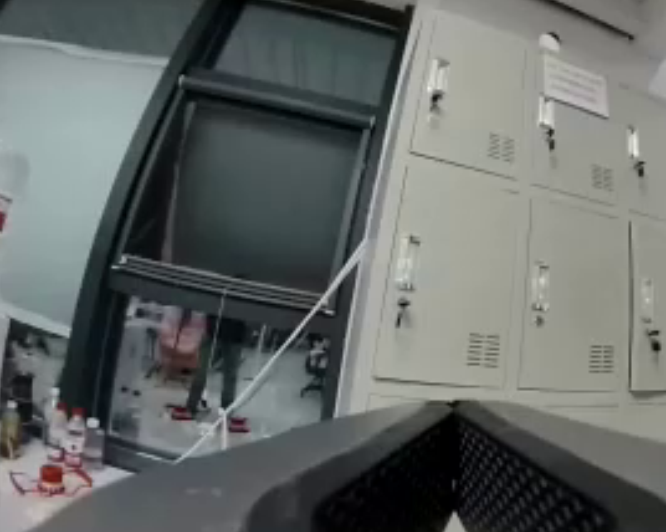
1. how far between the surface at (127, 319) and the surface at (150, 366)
0.22 m
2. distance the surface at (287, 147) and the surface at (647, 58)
2.02 m
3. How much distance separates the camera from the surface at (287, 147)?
1.63 m
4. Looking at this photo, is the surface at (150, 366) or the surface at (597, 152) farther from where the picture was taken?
the surface at (150, 366)
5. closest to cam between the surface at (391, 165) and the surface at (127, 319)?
the surface at (391, 165)
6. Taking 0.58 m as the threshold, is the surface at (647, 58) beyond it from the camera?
yes
